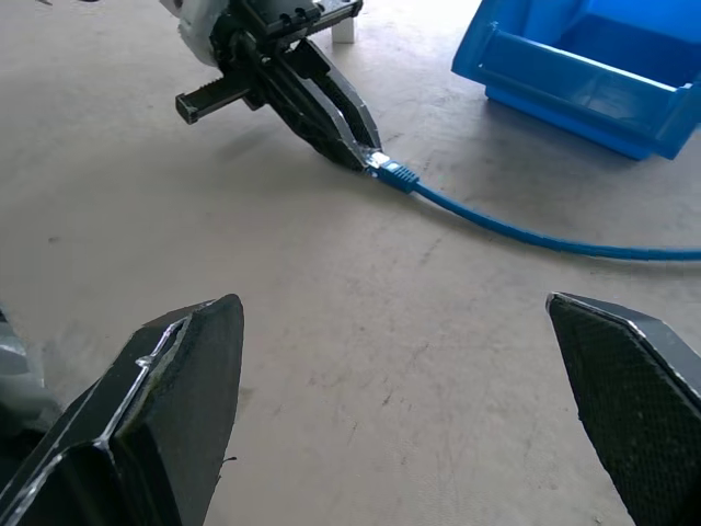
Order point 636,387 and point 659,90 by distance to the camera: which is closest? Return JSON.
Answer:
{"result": "point 636,387"}
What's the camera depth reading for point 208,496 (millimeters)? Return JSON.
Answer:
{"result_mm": 76}
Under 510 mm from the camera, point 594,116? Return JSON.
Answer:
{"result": true}
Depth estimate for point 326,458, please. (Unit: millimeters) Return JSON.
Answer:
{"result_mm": 158}
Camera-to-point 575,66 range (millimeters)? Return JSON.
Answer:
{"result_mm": 218}
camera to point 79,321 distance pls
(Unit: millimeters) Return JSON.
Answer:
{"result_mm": 199}
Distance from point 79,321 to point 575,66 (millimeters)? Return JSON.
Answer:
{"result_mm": 273}
